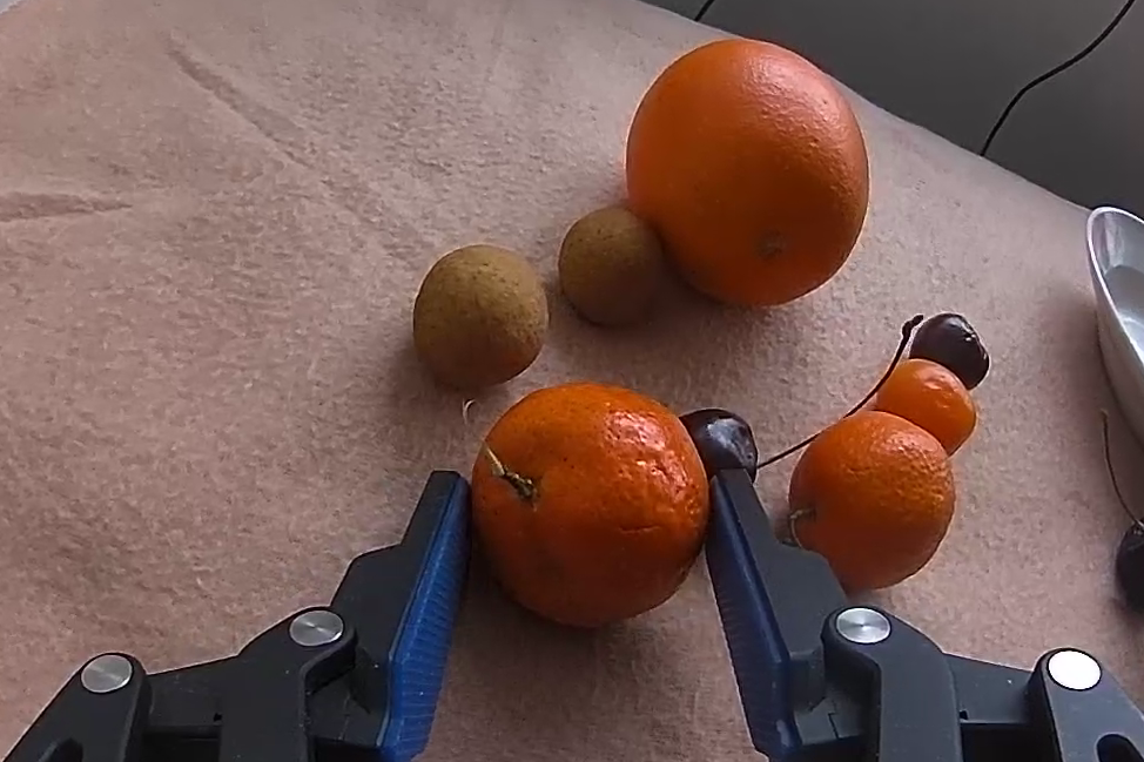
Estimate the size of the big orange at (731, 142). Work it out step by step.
Physical size ~ 6.6 cm
Opposite edges: (672, 63), (831, 276)
Apparent size = sqrt((831 - 672)**2 + (276 - 63)**2) = 266 px
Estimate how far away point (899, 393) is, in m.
0.172
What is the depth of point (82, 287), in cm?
12.5
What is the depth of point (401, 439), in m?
0.132
